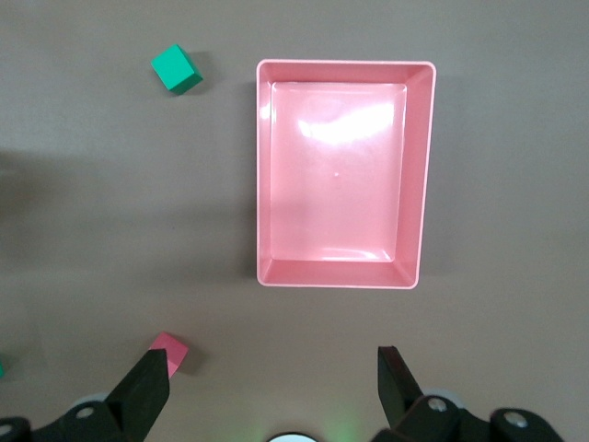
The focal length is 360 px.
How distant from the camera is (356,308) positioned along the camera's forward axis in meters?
0.649

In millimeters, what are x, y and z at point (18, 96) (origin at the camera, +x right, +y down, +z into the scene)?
(-464, -211, 589)

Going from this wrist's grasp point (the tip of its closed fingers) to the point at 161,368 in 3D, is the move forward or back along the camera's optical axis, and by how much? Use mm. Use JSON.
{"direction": "back", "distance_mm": 20}

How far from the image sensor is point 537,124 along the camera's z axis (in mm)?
571

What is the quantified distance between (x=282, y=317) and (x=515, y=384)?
0.462m

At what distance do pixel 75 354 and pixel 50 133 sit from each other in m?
0.419

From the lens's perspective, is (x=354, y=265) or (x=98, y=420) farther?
(x=354, y=265)

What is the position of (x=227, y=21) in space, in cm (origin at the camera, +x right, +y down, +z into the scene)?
(-10.8, -31.5, 55.5)

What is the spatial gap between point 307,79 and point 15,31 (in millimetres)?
476

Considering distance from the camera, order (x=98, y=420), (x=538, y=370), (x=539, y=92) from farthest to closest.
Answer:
(x=538, y=370) → (x=539, y=92) → (x=98, y=420)

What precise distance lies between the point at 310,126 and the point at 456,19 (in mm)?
275

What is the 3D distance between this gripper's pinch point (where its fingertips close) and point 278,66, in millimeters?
426

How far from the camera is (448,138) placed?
581 millimetres

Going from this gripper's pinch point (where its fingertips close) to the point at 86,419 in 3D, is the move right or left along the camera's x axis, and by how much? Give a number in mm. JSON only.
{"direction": "left", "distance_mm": 48}

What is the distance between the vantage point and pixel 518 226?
1.992 feet

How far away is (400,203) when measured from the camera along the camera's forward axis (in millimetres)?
598

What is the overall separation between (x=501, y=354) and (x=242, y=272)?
1.655 feet

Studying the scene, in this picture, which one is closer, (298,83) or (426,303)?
(298,83)

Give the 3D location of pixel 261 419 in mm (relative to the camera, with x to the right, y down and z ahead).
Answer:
(-70, 393, 706)

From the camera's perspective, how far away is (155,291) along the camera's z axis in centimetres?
65.5

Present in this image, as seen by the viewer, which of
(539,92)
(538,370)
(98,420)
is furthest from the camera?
(538,370)

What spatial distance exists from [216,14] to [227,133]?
0.182 metres

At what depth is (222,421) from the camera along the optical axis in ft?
2.331

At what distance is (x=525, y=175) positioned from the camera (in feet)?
1.931

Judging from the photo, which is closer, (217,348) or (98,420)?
(98,420)

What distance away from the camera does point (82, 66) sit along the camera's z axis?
1.889 feet

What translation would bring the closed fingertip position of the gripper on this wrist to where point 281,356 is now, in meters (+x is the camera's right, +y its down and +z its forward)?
(-0.019, 0.195, 0.511)
